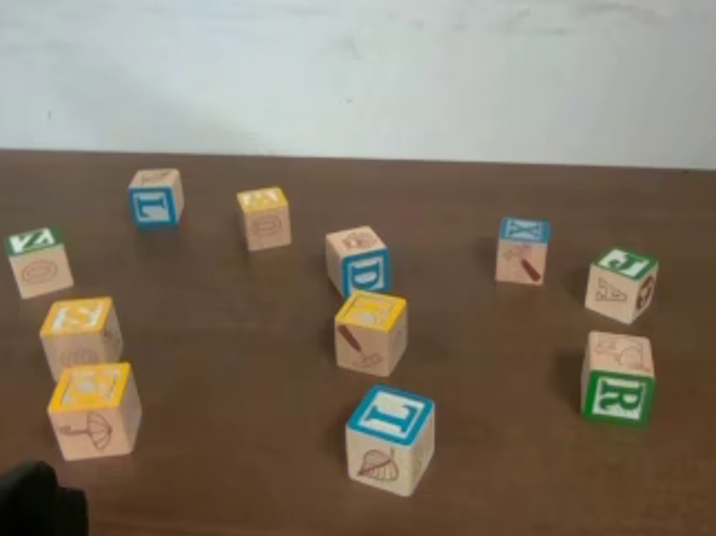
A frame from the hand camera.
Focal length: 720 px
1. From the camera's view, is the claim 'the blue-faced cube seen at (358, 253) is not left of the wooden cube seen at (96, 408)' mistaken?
No
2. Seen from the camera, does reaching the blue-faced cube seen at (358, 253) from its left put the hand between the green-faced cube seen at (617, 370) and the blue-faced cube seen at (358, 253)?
No
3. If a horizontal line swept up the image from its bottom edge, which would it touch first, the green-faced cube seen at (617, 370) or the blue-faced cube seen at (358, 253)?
The green-faced cube
